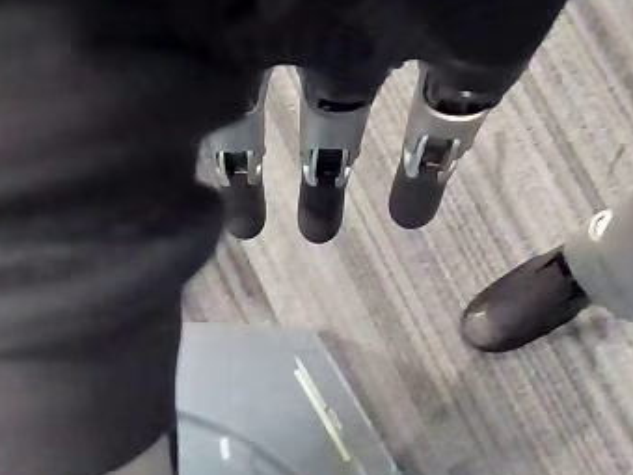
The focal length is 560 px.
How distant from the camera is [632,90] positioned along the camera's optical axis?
0.580 meters

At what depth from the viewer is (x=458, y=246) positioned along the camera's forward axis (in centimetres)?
60.6

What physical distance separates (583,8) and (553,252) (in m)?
0.249

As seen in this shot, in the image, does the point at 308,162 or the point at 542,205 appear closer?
the point at 308,162

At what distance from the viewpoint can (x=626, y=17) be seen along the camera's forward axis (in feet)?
1.947

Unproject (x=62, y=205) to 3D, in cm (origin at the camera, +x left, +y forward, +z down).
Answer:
(2.1, 4.7, -0.3)

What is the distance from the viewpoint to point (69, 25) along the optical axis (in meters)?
0.043

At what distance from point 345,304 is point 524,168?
0.761ft

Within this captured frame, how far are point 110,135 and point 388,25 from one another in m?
0.041

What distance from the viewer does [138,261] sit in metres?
0.052

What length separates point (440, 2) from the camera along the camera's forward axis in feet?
0.237

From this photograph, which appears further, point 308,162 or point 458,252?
point 458,252

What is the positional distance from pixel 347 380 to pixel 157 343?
23.12 inches

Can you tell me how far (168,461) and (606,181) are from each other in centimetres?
59.1

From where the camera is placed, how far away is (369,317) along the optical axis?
62.5 centimetres

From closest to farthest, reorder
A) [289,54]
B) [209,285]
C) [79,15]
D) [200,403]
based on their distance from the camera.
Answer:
[79,15], [289,54], [200,403], [209,285]

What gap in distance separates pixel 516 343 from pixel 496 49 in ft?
1.692

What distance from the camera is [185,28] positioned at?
0.169 ft

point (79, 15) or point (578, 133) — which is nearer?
point (79, 15)

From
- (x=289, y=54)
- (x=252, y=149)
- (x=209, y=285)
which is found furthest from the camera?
(x=209, y=285)

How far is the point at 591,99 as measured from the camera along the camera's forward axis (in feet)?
1.936

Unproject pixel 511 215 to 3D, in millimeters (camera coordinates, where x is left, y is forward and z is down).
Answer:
(-198, 595, -20)

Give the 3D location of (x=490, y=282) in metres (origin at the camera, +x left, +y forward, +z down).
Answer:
(-0.179, 0.591, 0.048)
